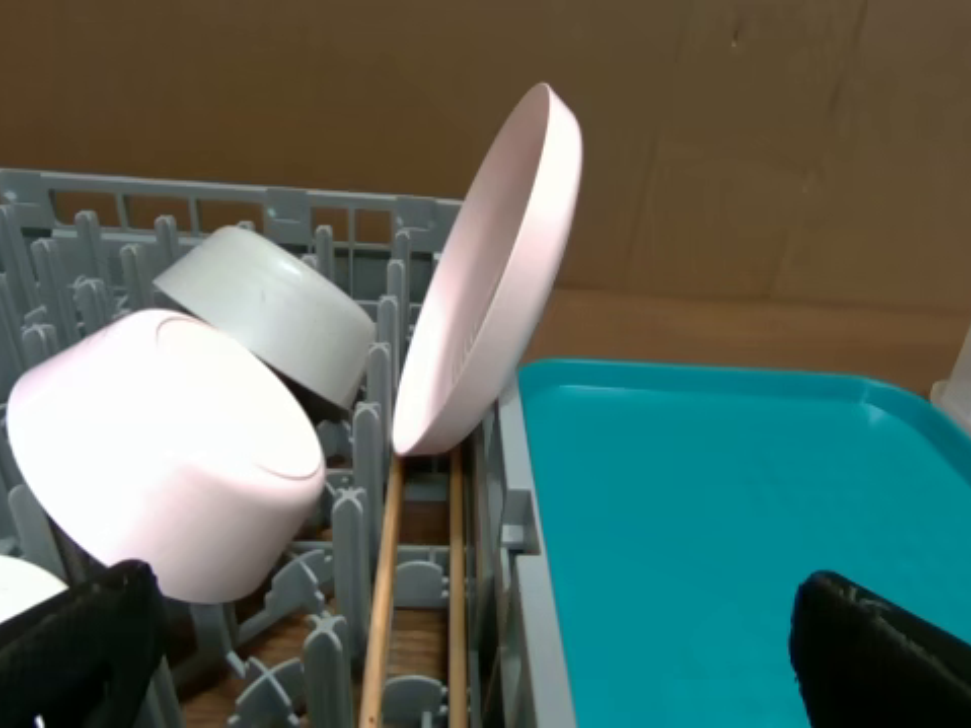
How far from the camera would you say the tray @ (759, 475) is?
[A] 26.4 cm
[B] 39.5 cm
B
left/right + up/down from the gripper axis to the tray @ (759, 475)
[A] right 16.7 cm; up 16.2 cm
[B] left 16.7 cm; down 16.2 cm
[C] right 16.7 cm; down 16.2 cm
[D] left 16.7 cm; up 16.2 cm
C
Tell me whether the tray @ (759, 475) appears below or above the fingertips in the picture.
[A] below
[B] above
B
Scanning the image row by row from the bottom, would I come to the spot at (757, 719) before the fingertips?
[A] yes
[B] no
A
